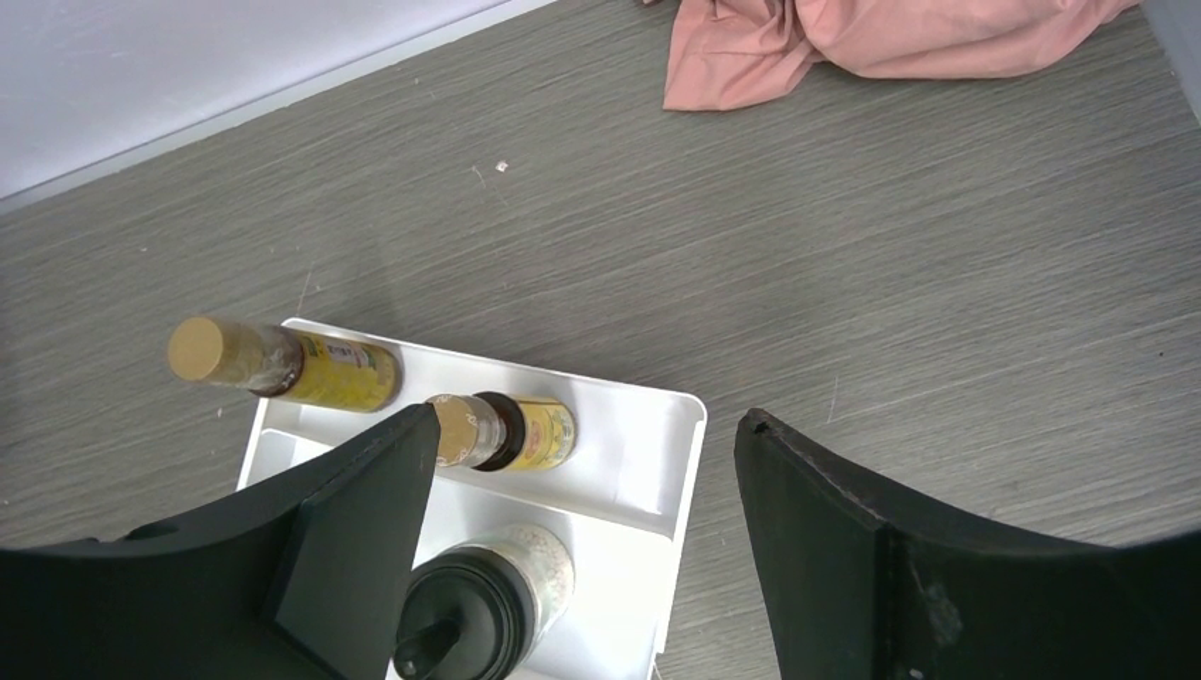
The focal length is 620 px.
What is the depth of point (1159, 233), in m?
0.34
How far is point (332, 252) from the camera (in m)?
0.43
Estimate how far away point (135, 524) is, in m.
0.43
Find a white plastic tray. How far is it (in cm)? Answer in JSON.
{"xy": [611, 499], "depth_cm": 36.7}
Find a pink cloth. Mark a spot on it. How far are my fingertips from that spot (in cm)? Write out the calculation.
Where the fingertips would meet: at (580, 421), depth ≈ 14.9 cm
Pink cloth: at (748, 43), depth ≈ 37.0 cm
Forward = object depth - fingertip depth = 37.0 - 14.9 = 22.1 cm
Right of the fingertips ≈ 9.8 cm
Down from the fingertips ≈ -20.3 cm
Total distance = √(forward² + right² + down²) = √(22.1² + 9.8² + (-20.3)²) = 31.6 cm
